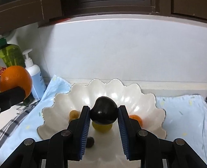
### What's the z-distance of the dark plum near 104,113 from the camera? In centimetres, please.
~11.6 centimetres

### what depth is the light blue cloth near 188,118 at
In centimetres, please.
~29.1 centimetres

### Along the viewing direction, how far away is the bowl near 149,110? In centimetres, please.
~29.5 centimetres

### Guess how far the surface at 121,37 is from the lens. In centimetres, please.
~31.6 centimetres

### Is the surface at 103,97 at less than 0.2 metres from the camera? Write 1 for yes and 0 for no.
1

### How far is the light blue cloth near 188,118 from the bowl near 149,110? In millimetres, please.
~132 millimetres

